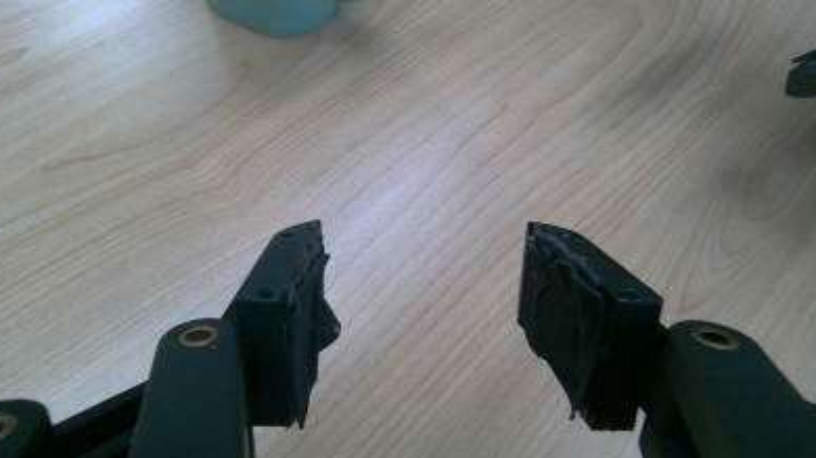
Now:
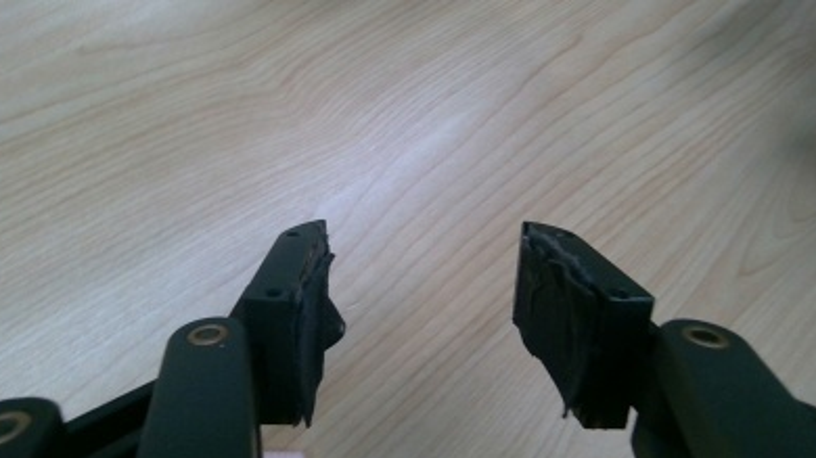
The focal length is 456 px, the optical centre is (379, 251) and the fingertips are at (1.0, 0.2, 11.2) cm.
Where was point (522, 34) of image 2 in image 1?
[450, 109]
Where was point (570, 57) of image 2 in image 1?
[497, 125]
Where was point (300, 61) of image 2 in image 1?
[245, 156]
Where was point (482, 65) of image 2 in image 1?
[414, 141]
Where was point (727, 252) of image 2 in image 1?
[666, 290]
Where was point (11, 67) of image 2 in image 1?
out of view
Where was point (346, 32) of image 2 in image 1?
[287, 125]
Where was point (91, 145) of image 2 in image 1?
[53, 251]
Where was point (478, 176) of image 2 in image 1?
[416, 244]
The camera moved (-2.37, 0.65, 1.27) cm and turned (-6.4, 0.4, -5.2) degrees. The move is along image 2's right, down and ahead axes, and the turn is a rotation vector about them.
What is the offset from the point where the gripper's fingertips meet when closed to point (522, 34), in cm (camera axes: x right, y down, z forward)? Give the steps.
Same point in image 1: (450, 109)
Lens distortion: small
Corrected for the turn = (450, 109) rotated by (6.4, -0.4, 5.2) degrees = (465, 58)
Disparity in x = 465 - 522 = -57 px
Pixels from centre = 465 - 379 = 86 px
Depth = (focal length × move right - pixels from centre × move ahead) / disparity = (456 × (-2.37) - 86 × 1.27) / (-57) = (-1080.72 - 109.22) / (-57) = -1189.94 / (-57) = 20.9 cm
Right of the camera = (x - centre x) × depth / focal length = (522 - 379) × 20.9 / 456 = 6.6 cm
Down from the camera = (y - centre y) × depth / focal length = (34 - 251) × 20.9 / 456 = -9.9 cm
From the fingertips = (right, down, depth) - fingertips = (6.6, -9.9, 20.9) - (1.0, 0.2, 11.2) = (5.6, -10.1, 9.7) cm
Between the fingers? no
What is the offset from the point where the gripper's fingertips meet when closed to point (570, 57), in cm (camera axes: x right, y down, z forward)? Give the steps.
Same point in image 1: (497, 125)
Lens distortion: small
Corrected for the turn = (497, 125) rotated by (6.4, -0.4, 5.2) degrees = (512, 80)
Disparity in x = 512 - 570 = -58 px
Pixels from centre = 512 - 379 = 133 px
Depth = (focal length × move right - pixels from centre × move ahead) / disparity = (456 × (-2.37) - 133 × 1.27) / (-58) = (-1080.72 - 168.91) / (-58) = -1249.63 / (-58) = 21.5 cm
Right of the camera = (x - centre x) × depth / focal length = (570 - 379) × 21.5 / 456 = 9.0 cm
Down from the camera = (y - centre y) × depth / focal length = (57 - 251) × 21.5 / 456 = -9.1 cm
From the fingertips = (right, down, depth) - fingertips = (9.0, -9.1, 21.5) - (1.0, 0.2, 11.2) = (8.0, -9.3, 10.3) cm
Between the fingers? no
